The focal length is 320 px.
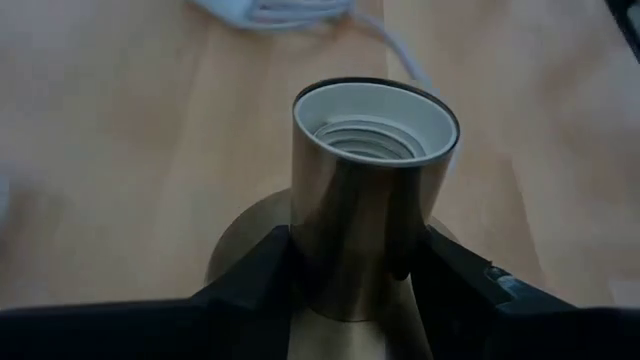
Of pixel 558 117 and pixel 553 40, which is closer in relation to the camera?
pixel 558 117

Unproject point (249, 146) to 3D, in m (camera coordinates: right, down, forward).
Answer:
(-0.042, -0.021, 0.185)

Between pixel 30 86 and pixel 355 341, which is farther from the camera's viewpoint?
pixel 30 86

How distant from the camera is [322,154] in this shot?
0.226 feet

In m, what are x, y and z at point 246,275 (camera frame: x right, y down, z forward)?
(-0.016, 0.020, 0.069)

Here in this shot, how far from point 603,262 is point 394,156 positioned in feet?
0.63

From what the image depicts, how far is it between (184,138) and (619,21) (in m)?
0.41

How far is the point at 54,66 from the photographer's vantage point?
7.31 inches

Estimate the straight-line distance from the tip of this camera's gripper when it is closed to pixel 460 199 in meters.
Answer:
0.11

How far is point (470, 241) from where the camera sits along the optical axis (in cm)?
18.4

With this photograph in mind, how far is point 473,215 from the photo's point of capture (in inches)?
7.55

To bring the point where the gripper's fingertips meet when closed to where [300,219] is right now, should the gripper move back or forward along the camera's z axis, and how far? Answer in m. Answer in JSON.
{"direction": "back", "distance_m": 0.024}

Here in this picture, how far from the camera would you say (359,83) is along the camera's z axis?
89 mm

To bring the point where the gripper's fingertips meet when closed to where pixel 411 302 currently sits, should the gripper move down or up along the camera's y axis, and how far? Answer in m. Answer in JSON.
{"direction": "down", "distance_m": 0.021}

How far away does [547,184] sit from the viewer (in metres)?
0.21

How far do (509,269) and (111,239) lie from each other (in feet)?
0.68

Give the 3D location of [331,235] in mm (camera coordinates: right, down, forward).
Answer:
(2, 13, 80)

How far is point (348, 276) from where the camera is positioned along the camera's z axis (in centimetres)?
8.7

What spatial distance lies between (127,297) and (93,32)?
16.6cm

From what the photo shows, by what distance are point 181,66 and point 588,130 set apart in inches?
11.52

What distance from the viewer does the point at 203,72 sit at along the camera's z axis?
20.2 centimetres

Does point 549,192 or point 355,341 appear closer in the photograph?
point 355,341

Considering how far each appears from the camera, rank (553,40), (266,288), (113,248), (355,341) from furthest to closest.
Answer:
(553,40) > (113,248) > (355,341) > (266,288)

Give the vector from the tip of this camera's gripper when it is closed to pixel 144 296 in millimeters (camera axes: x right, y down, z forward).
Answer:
(-90, 32, 34)

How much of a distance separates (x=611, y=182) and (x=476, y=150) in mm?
101

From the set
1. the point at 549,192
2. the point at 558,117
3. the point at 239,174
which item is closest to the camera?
the point at 239,174

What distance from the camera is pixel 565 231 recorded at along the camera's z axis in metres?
0.20
